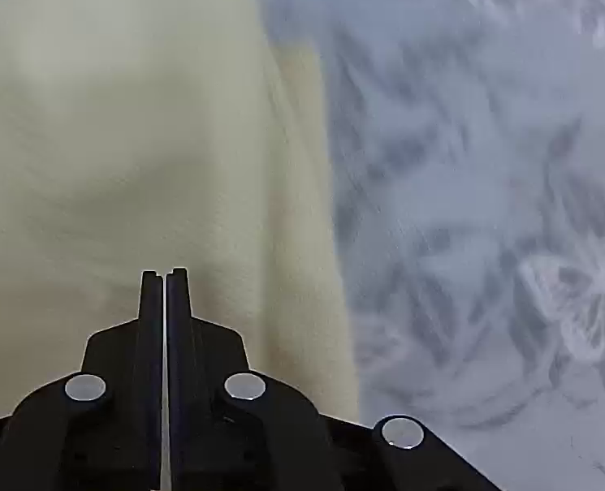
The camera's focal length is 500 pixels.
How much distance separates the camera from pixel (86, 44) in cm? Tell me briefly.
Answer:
About 19.4 cm.
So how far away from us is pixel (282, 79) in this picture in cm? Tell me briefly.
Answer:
I'd say 19.8 cm.
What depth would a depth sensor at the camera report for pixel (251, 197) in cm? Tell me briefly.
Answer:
Depth: 18.4 cm.
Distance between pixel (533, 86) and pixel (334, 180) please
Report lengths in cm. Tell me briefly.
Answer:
Around 10.9 cm.
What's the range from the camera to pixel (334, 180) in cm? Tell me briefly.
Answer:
Looks like 20.2 cm.
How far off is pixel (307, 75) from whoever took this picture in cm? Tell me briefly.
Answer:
It's 20.2 cm away.
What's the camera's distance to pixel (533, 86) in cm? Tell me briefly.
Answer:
About 21.2 cm.
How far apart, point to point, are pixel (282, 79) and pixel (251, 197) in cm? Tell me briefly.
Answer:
5.2 cm
